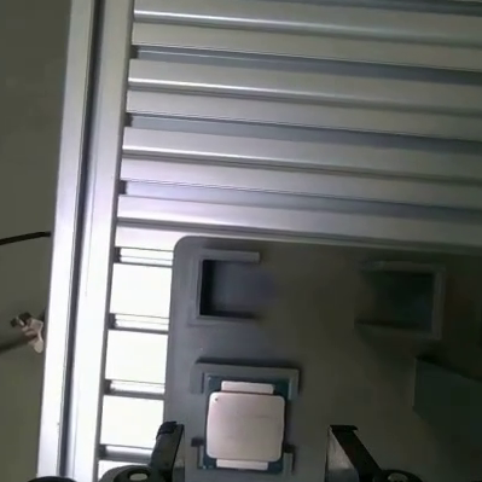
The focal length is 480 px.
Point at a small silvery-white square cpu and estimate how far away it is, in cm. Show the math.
Position in the image: (247, 422)
Opposite edges: (207, 428), (283, 433)
Apparent size = √((283 − 207)² + (433 − 428)²) = 76 px
Actual size ≈ 4.2 cm
Depth = focal length × actual size ÷ apparent size = 480 × 4.2 ÷ 76 = 26.5 cm
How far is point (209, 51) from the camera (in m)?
0.28
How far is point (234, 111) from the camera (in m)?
0.28
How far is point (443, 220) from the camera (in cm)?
28.0
